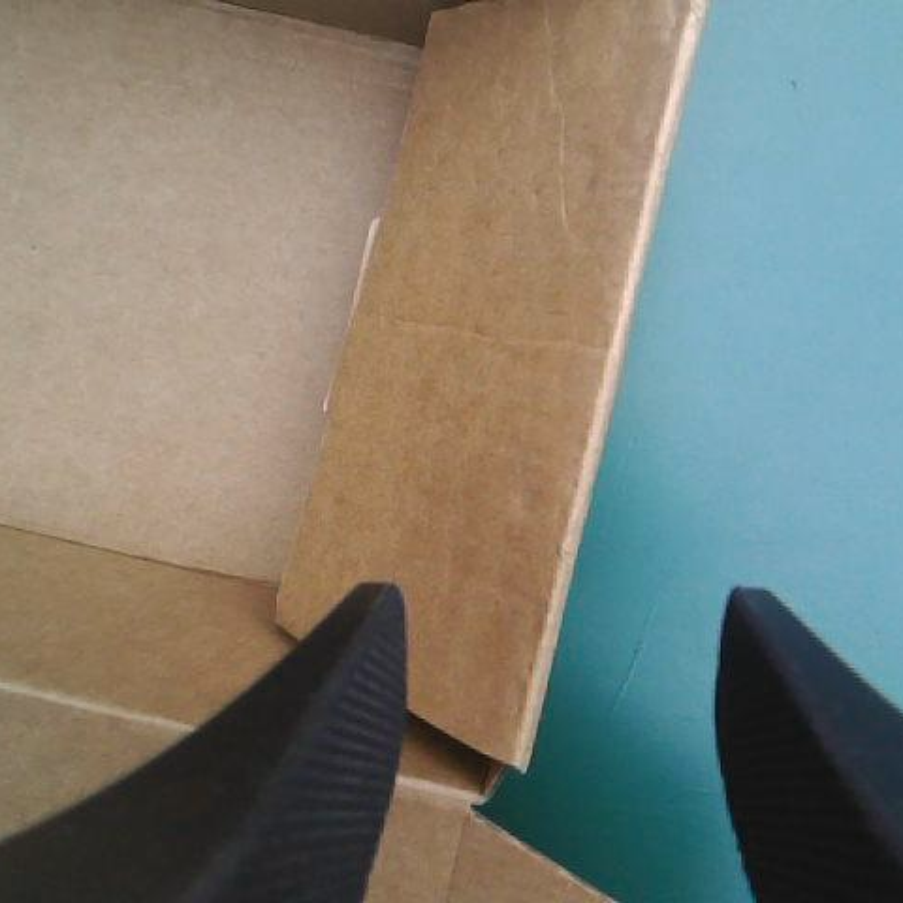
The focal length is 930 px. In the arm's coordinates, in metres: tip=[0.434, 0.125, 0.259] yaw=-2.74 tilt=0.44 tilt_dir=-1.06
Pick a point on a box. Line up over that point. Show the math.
Box: at (204, 443)
Going straight down, the gripper lands at: (579, 554)
Error right in the picture ≈ -0.115 m
Error up in the picture ≈ 0.031 m
Picture right, in the arm's axes = (cos(yaw), sin(yaw)) = (cos(-2.74), sin(-2.74)) = (-0.920, -0.391)
Picture up, in the arm's axes = (-sin(yaw), cos(yaw)) = (0.391, -0.920)
Move = error right × picture right + error up × picture up = -0.115 × (-0.920, -0.391) + 0.031 × (0.391, -0.920) = (0.118, 0.016) m
Goal = tip + move = (0.434, 0.125) + (0.118, 0.016) = (0.552, 0.141) m
Distance to move = √(0.118² + 0.016²) = 0.119 m
Already lined up (within 0.02 m)? 0.119 ≥ 0.02, so no
